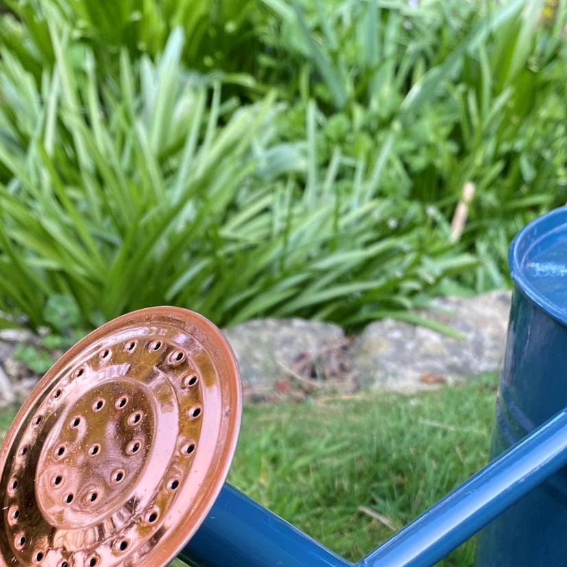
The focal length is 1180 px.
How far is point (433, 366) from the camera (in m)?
0.906
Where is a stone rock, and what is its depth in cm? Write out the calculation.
Location: (432, 347)
Opposite edges: (353, 373), (507, 321)
Size in the image = sqrt((507 - 353)^2 + (373 - 321)^2) = 163 px
Actual size ≈ 12.7 cm
Distance = focal length * actual size / size in the image = 1180 * 12.7 / 163 = 91.9 cm
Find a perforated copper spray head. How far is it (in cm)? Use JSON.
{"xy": [112, 461], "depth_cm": 35.7}
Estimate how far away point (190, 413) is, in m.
0.350
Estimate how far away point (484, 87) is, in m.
1.043
